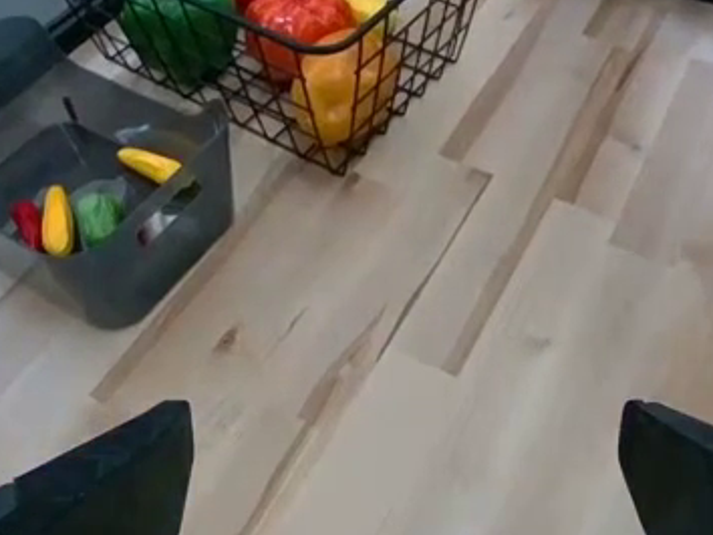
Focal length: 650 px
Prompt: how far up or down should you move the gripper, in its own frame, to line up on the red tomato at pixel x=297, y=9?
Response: 0.101 m up

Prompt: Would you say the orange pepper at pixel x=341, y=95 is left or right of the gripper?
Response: left

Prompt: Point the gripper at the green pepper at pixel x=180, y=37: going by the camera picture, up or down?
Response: up

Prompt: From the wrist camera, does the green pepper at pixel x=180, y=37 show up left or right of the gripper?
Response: left

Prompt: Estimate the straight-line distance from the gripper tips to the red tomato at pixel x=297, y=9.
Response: 0.424 m

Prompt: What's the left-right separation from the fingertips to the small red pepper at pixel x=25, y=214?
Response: 0.221 m to the left

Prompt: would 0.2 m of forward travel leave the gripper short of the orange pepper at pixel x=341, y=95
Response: yes

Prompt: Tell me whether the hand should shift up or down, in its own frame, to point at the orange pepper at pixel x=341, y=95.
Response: up

